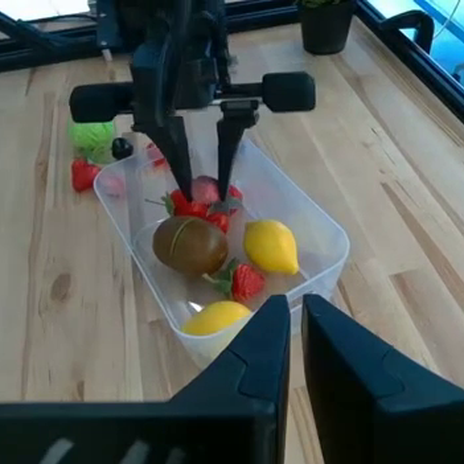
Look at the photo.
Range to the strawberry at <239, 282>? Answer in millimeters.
About 339 mm.

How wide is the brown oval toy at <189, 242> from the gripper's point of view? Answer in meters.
About 0.062 m.

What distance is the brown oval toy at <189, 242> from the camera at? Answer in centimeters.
About 35.5 cm.

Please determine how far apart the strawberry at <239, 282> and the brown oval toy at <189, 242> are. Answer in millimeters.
About 54 mm.

